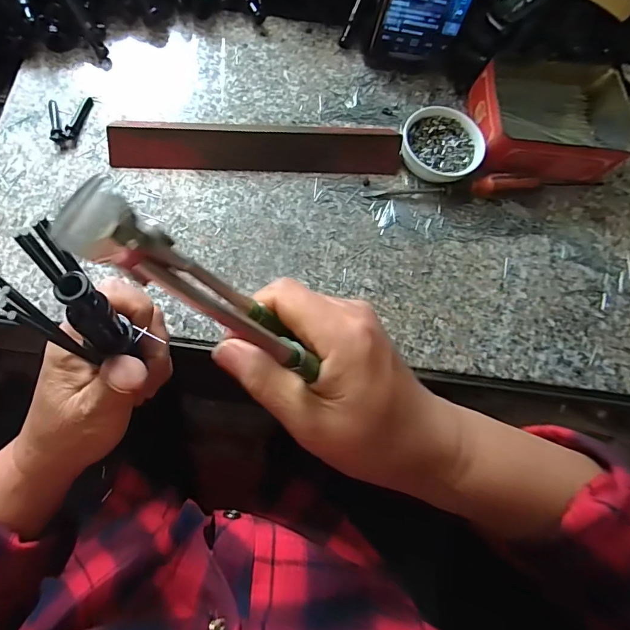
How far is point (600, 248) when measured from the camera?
0.435m

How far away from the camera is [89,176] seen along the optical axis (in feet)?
1.158

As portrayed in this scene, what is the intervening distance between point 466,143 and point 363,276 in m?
0.162

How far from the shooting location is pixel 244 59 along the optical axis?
1.359ft

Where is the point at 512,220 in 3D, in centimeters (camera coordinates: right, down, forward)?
(17.4, -9.0, 42.2)

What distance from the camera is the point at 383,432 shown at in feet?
0.685

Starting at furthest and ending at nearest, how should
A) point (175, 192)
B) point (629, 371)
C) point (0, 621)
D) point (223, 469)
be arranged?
point (223, 469)
point (629, 371)
point (175, 192)
point (0, 621)

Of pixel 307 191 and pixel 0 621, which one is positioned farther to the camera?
pixel 307 191

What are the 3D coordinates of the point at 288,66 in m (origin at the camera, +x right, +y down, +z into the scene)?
(-0.027, -0.256, 0.421)

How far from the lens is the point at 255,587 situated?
29.3 cm

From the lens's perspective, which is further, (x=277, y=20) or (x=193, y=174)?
(x=277, y=20)

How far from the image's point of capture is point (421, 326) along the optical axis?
38.2 cm

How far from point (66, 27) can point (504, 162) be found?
0.430 metres

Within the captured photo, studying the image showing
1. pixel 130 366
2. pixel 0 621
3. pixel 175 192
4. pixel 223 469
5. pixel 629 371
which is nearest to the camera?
pixel 130 366

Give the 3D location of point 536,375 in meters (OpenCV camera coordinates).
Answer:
(0.170, 0.042, 0.392)

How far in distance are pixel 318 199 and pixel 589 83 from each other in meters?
0.296

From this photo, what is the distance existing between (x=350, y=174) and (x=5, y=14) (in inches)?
14.11

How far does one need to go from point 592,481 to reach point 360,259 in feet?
0.674

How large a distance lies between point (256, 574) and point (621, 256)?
1.309 feet

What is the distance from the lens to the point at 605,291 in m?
0.425

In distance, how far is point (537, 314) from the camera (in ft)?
1.332

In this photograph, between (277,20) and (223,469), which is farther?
(223,469)

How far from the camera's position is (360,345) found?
7.96 inches
